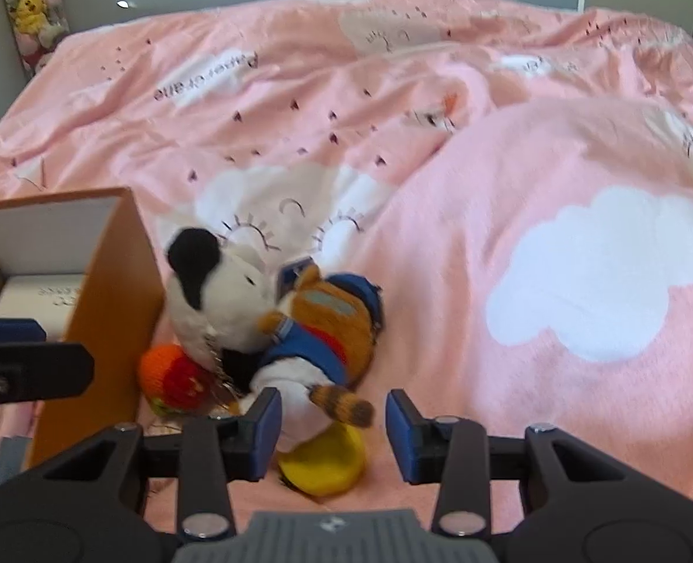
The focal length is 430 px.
Q: Depth of the pink duvet at (517, 164) from the viewer?
A: Around 11.6 in.
Q: Distance between the orange box at (108, 310) and the pink duvet at (517, 164) please
A: Around 11.6 in.
Q: Estimate depth: the orange box at (108, 310).
A: Around 9.5 in.
Q: How far away does point (111, 112) sit from the point where this was shot?
A: Around 22.8 in.
Q: i need the depth for point (529, 403)
A: Around 8.1 in.
Q: Distance of point (117, 16) from camera < 100 in? Reply YES or NO.
A: YES.
